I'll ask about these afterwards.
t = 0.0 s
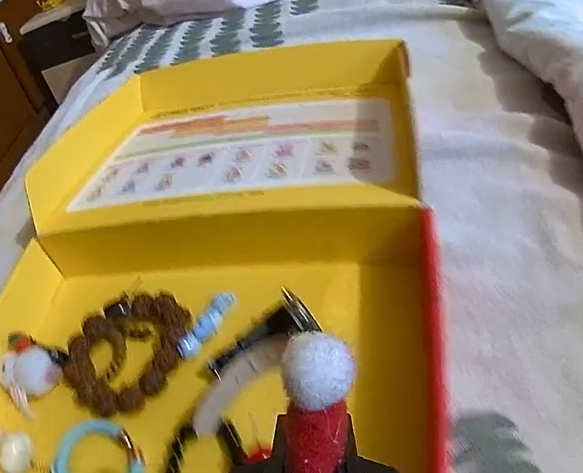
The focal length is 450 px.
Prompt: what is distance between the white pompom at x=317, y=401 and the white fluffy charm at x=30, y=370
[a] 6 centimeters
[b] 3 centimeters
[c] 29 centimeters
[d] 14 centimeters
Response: c

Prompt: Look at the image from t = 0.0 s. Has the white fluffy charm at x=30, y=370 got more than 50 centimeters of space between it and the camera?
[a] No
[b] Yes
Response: a

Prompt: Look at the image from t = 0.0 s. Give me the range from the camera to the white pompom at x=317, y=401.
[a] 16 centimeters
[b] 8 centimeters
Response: b

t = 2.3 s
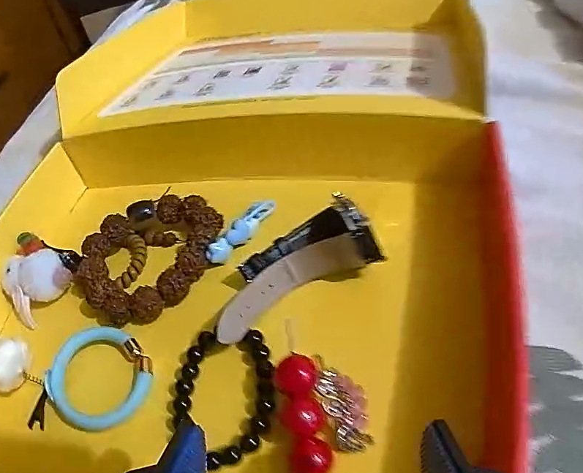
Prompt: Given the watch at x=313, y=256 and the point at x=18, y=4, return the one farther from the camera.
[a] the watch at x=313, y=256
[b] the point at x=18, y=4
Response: b

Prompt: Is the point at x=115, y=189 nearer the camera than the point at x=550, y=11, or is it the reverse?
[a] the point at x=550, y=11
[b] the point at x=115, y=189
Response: b

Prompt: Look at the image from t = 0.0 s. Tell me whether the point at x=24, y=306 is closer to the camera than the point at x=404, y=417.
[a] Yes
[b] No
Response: b

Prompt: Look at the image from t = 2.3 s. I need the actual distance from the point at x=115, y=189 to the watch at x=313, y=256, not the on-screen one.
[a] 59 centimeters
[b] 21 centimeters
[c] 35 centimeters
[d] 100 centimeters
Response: b

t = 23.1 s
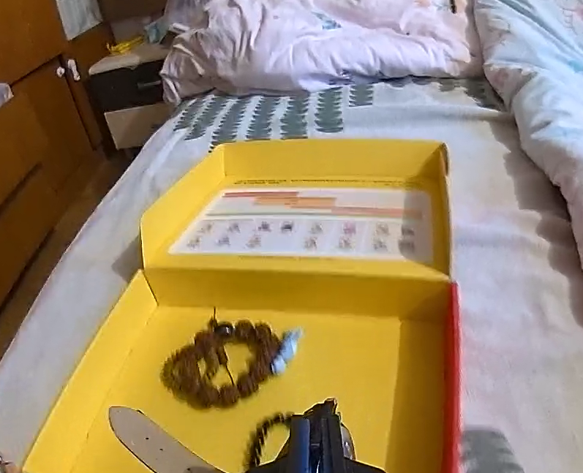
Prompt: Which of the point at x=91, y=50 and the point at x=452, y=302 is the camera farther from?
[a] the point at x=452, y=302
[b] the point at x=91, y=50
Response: b

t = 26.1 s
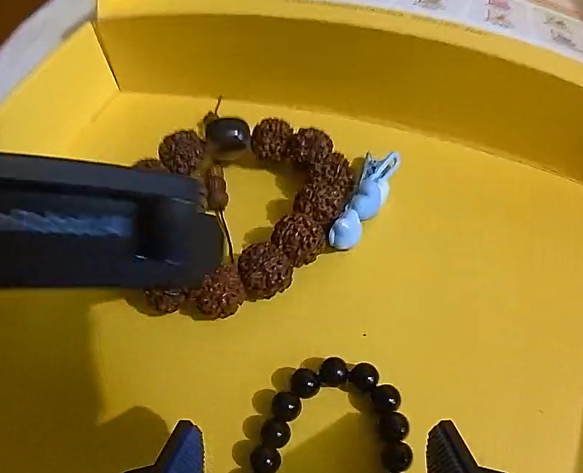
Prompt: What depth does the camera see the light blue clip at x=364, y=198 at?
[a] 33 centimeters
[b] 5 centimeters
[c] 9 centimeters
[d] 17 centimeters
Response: d

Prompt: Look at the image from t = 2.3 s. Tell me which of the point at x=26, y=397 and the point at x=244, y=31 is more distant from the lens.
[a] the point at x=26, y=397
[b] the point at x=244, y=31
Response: b

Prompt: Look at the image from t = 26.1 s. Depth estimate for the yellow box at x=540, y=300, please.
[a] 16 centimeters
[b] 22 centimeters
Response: a

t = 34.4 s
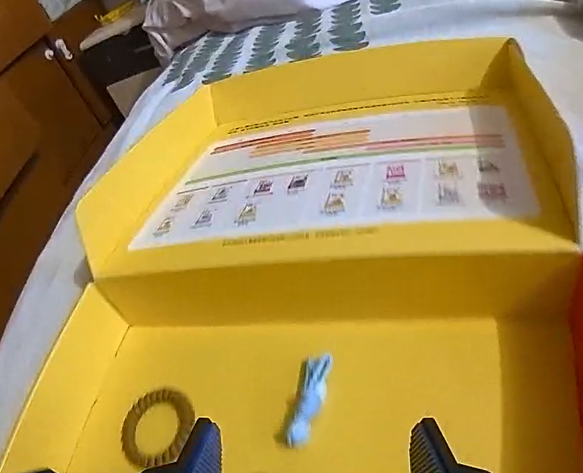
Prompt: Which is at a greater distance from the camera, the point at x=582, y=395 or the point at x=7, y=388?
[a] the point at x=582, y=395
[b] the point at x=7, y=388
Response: b

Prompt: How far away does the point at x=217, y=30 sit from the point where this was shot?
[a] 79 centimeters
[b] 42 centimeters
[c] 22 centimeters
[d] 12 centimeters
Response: a

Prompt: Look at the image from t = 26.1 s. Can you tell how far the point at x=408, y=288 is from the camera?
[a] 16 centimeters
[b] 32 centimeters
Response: a

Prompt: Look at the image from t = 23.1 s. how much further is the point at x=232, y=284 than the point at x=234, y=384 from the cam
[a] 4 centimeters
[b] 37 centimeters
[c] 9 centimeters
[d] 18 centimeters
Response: c

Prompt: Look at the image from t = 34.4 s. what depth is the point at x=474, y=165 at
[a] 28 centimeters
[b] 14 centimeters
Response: a

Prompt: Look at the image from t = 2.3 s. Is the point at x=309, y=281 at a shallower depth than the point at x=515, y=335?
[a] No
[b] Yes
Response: a

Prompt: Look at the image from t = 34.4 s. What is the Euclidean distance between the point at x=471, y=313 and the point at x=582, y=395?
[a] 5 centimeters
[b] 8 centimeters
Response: b

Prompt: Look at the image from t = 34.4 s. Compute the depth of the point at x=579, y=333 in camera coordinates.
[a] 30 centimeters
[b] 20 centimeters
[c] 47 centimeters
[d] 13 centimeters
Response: b

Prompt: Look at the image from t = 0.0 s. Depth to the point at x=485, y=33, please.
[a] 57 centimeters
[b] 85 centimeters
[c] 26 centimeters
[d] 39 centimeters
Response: a

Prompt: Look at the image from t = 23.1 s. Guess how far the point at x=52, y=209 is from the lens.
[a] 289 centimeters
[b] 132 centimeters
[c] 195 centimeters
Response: b

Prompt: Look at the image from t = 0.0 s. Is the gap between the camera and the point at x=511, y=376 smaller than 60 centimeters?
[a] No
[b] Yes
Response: b

